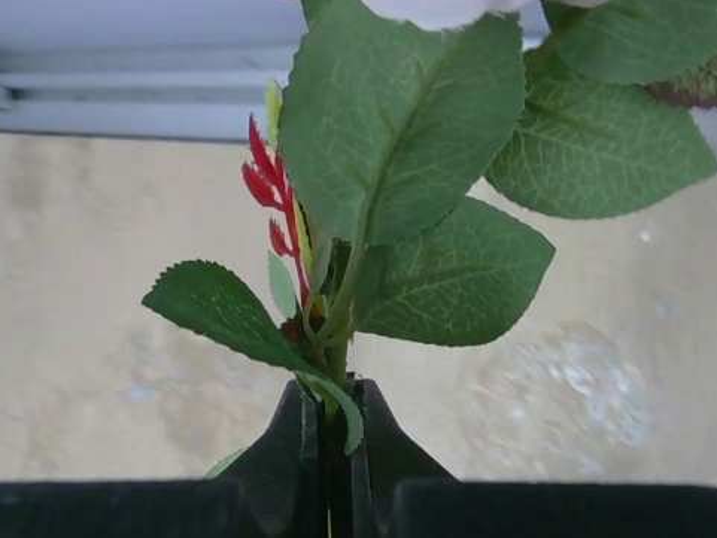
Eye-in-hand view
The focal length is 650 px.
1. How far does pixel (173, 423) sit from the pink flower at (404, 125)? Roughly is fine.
0.33 meters.
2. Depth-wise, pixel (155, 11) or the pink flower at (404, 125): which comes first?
The pink flower at (404, 125).
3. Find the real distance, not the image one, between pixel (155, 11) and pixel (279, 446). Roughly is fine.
0.28 meters.
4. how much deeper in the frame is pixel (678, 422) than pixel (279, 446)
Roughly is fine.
0.16 meters.
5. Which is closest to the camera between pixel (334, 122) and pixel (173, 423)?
Pixel (334, 122).
